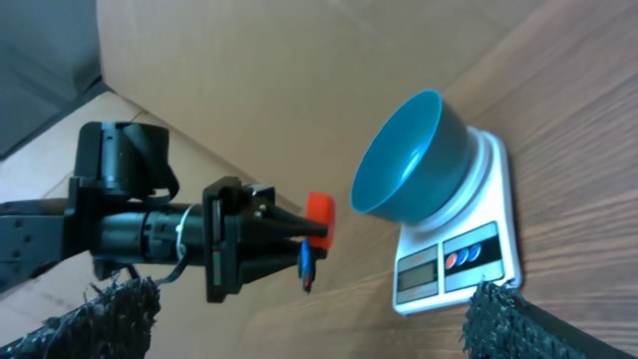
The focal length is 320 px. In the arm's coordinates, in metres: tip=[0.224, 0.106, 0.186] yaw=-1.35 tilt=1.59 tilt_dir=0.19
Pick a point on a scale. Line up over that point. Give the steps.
Scale: pixel (457, 253)
Where the gripper would land: below the image
Gap right in the image ≈ -0.027 m
Gap up in the image ≈ 0.191 m
Image right, in the arm's axes = (cos(yaw), sin(yaw)) = (cos(-1.35), sin(-1.35)) = (0.219, -0.976)
Image up, in the arm's axes = (-sin(yaw), cos(yaw)) = (0.976, 0.219)
Move = gap right · image right + gap up · image up = -0.027 · (0.219, -0.976) + 0.191 · (0.976, 0.219) = (0.181, 0.068) m
Target = tip + move = (0.224, 0.106) + (0.181, 0.068) = (0.405, 0.174) m
Distance to move = √(0.181² + 0.068²) = 0.193 m
Lined up before the move (within 0.02 m)? 0.193 ≥ 0.02, so no
